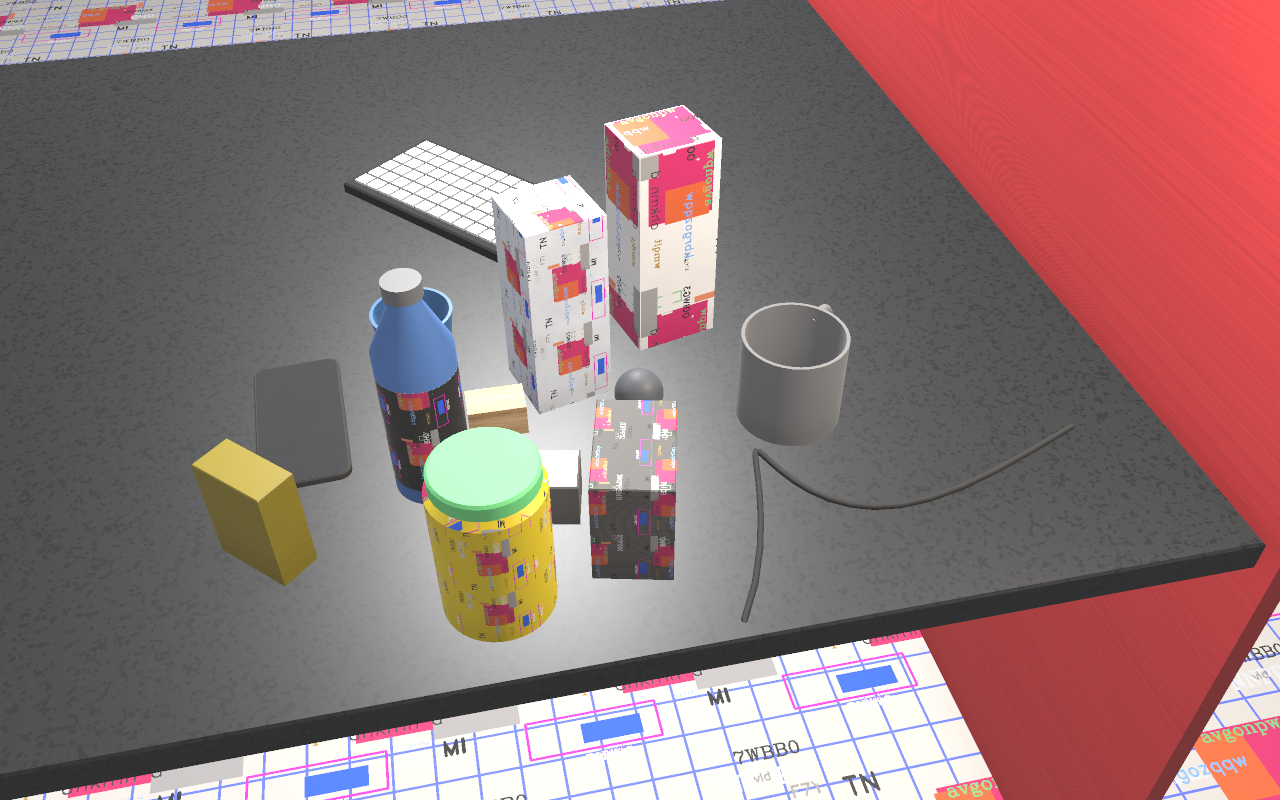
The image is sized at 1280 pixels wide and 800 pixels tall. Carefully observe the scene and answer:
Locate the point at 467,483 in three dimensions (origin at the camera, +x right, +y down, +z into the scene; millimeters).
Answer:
(-111, 54, 722)

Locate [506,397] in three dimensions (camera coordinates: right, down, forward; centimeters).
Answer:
(-11.4, -0.2, 95.4)

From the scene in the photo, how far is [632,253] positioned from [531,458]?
309 millimetres

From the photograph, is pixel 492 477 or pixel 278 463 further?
pixel 278 463

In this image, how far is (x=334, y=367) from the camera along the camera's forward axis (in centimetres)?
101.8

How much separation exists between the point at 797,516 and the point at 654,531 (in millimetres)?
143

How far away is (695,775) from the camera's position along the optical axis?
57.48 inches

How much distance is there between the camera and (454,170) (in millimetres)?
1270

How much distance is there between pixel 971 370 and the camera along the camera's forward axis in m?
1.025

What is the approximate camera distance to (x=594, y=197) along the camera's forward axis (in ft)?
4.114

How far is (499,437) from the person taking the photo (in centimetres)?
75.4

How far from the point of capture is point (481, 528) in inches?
28.21

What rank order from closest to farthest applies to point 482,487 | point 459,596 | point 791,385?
point 482,487 → point 459,596 → point 791,385

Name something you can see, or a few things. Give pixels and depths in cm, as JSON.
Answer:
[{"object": "block", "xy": [498, 408], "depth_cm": 94.3}, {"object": "phone", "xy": [303, 421], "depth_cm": 96.4}]

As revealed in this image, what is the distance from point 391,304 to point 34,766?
38.1 centimetres

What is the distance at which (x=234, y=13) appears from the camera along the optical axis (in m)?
3.330

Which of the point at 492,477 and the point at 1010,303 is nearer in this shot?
the point at 492,477

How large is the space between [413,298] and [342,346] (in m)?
0.291
